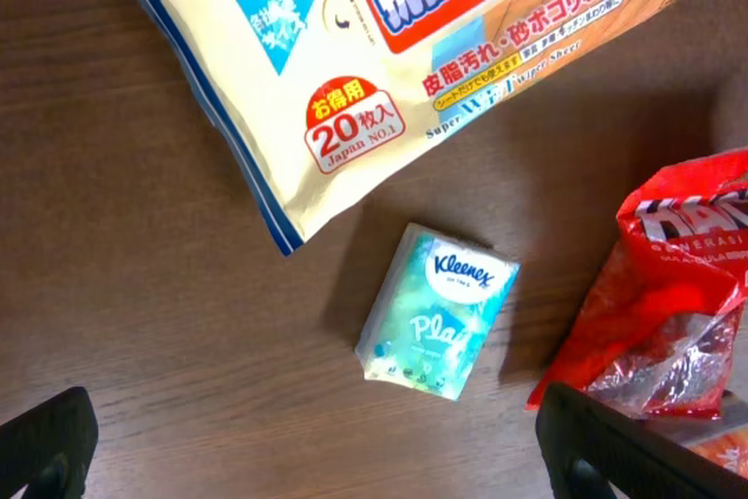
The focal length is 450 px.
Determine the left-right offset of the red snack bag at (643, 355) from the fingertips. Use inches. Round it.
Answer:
Just about 6 in to the right.
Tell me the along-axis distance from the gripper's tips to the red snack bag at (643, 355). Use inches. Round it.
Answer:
Close to 4 in.
